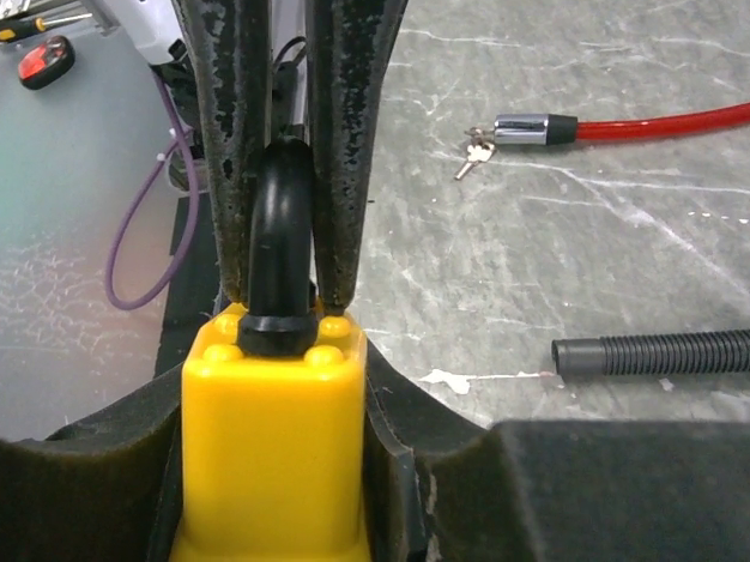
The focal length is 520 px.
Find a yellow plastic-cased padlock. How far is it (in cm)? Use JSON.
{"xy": [270, 409], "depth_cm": 6.7}
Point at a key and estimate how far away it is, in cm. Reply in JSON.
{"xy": [481, 147], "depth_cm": 43.8}
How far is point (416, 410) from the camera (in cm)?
8.6
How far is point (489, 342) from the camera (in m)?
0.370
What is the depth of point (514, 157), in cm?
42.6
